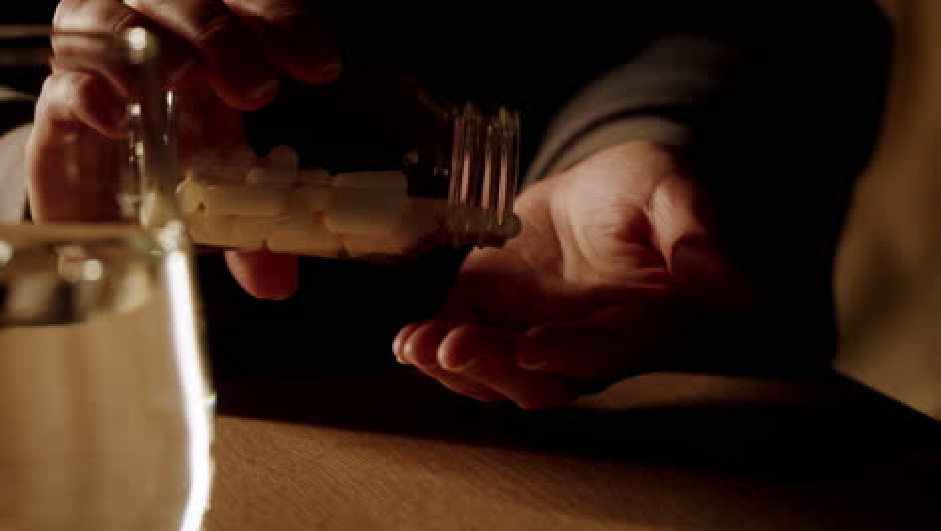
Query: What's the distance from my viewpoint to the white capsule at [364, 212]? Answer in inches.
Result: 15.2 inches
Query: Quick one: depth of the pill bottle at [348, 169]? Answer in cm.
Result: 38.8 centimeters
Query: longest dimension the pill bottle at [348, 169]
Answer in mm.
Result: 88 millimeters
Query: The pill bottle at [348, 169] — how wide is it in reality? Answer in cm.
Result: 4.7 centimeters
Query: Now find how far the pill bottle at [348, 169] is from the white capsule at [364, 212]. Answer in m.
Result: 0.012 meters
